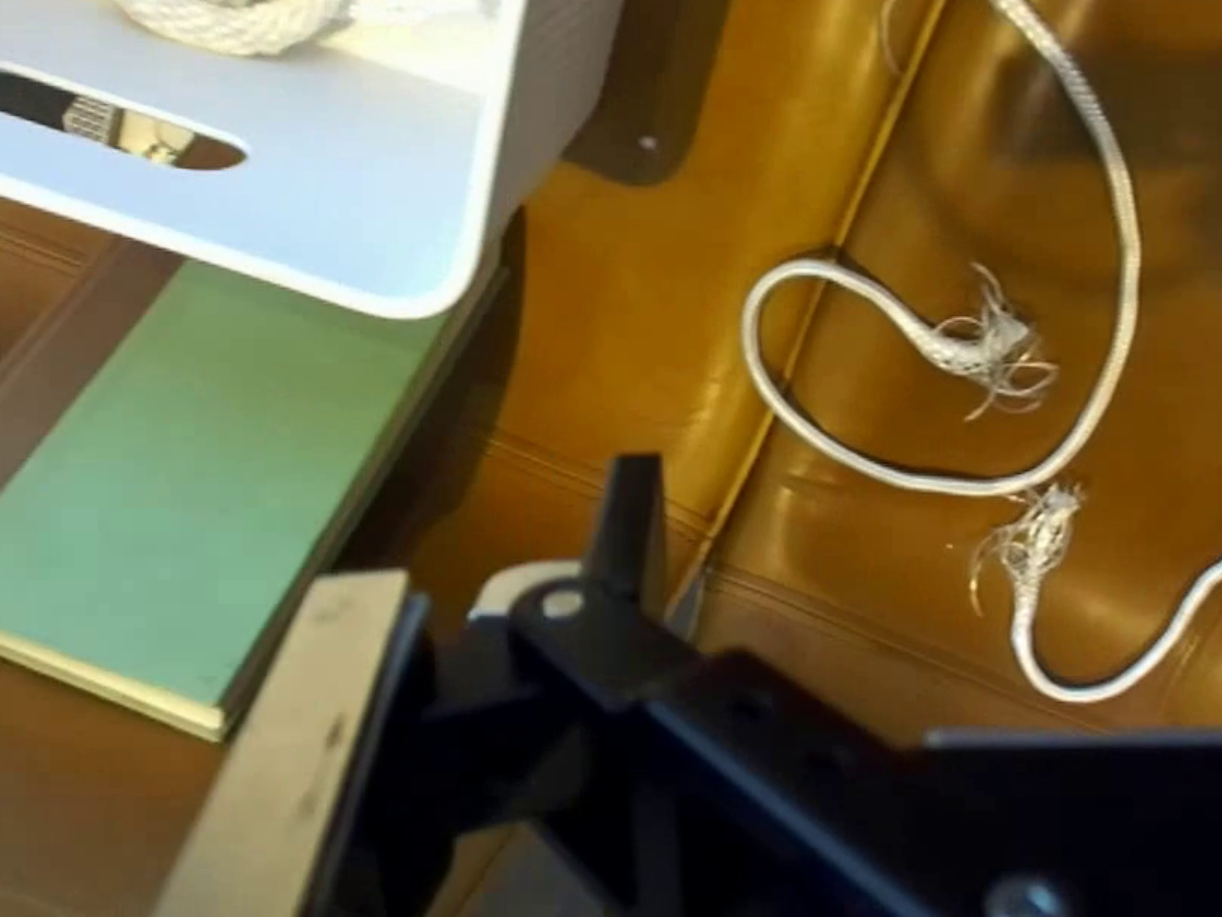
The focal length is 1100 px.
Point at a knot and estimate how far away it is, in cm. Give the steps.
Pixel: (983, 347)
Edges: (948, 373), (1025, 322)
Size in pixels = √((1025 - 948)² + (373 - 322)²) = 92 px
Actual size ≈ 3.6 cm
Depth = focal length × actual size / size in pixels = 1100 × 3.6 / 92 = 43.0 cm
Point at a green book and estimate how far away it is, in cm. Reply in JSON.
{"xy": [113, 520], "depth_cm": 37.2}
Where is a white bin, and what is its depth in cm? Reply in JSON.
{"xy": [401, 128], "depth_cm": 39.3}
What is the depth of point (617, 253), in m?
0.455
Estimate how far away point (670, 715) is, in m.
0.093
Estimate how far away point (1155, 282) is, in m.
0.420
